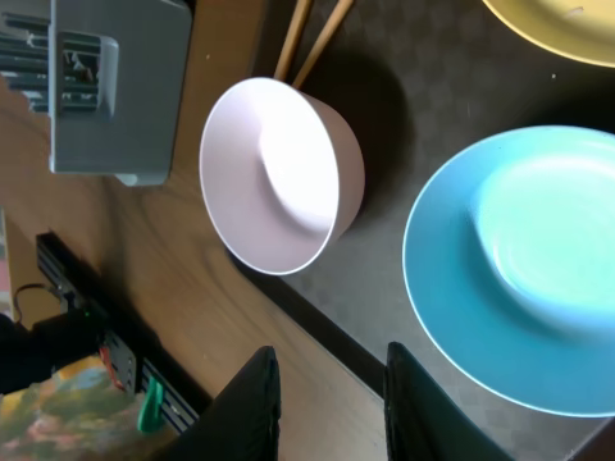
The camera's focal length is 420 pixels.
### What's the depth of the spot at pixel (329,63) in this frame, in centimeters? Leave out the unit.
26.0

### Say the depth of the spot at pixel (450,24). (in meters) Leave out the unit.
0.208

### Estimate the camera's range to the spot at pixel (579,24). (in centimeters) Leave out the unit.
17.1

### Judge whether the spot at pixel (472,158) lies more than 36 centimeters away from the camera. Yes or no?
No

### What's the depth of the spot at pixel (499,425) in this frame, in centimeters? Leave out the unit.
23.8

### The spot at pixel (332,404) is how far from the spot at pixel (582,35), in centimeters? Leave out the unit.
28.7

